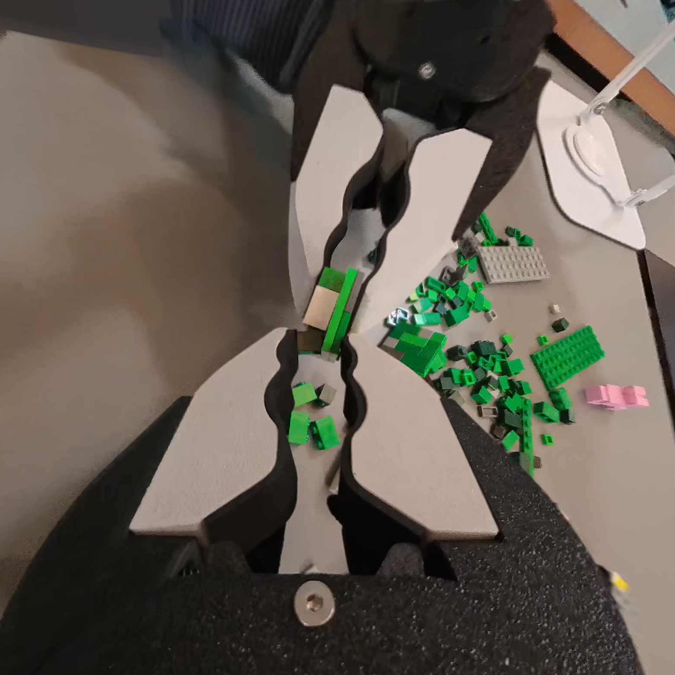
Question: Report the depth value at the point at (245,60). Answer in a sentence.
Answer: I'd estimate 238 mm.

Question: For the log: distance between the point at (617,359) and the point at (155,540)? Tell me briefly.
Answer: Around 421 mm.

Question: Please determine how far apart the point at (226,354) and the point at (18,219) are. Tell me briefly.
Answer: Around 111 mm, point to point.

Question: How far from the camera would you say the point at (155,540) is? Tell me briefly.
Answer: About 56 mm.

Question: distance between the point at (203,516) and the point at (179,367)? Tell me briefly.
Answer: Close to 119 mm.

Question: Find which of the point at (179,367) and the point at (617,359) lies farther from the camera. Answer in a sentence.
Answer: The more distant is the point at (617,359).

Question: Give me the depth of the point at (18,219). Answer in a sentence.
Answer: It's 156 mm away.

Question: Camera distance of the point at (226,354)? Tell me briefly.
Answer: About 178 mm.

